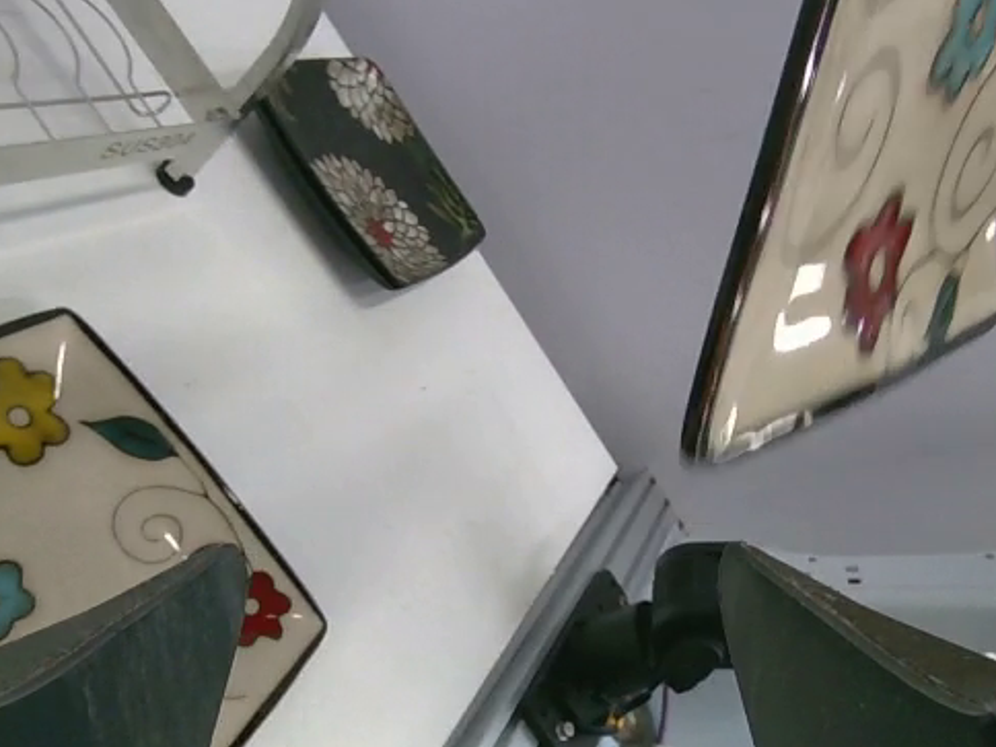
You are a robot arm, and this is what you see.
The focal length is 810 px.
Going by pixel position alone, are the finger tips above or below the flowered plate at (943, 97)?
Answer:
In the shot, the finger tips are below the flowered plate at (943, 97).
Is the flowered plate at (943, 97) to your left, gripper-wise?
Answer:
no
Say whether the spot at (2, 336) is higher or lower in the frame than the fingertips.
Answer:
The spot at (2, 336) is higher in the frame.
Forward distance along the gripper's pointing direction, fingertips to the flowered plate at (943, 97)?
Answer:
Roughly 0.096 meters ahead of the tips.
